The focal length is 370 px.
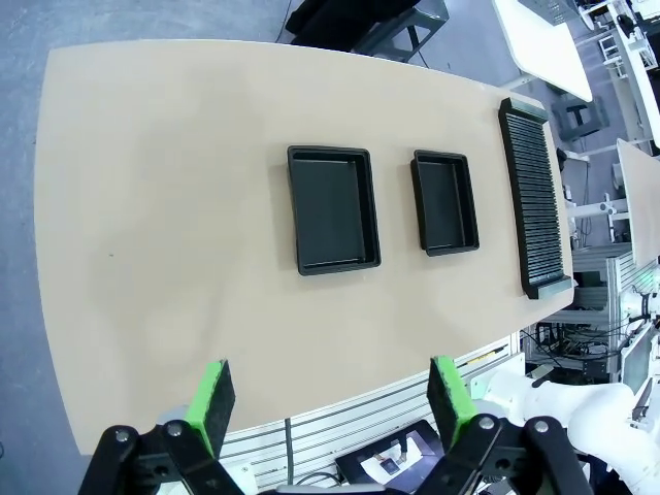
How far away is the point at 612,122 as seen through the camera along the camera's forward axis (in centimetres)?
335.5

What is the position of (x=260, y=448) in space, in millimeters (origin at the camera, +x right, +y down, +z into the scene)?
(-134, 375, 639)

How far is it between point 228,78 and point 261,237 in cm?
25.1

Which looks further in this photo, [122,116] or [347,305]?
[347,305]

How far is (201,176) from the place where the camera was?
19.28 inches

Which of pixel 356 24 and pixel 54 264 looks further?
pixel 356 24

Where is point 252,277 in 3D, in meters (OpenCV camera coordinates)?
(-0.110, 0.035, 0.516)

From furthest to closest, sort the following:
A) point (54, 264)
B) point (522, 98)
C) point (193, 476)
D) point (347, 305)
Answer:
point (522, 98) > point (347, 305) > point (54, 264) > point (193, 476)

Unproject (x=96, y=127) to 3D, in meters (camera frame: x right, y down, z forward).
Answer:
(-0.322, -0.173, 0.421)

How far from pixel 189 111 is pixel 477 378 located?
898mm

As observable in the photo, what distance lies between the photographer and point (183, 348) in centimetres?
46.6

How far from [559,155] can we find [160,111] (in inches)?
102.91

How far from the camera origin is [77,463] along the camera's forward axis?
40.55 inches

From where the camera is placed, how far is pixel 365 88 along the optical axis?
62.4 cm

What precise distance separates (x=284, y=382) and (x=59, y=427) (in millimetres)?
1162

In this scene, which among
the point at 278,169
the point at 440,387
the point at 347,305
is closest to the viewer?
the point at 440,387

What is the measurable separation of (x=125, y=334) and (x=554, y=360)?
217.2 centimetres

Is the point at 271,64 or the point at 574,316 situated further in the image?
the point at 574,316

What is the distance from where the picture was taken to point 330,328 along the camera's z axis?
568 millimetres

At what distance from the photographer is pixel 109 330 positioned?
423 mm

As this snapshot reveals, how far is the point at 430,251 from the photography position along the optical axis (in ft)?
2.086

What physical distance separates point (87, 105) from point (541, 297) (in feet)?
3.106

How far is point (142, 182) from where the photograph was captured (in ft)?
1.482
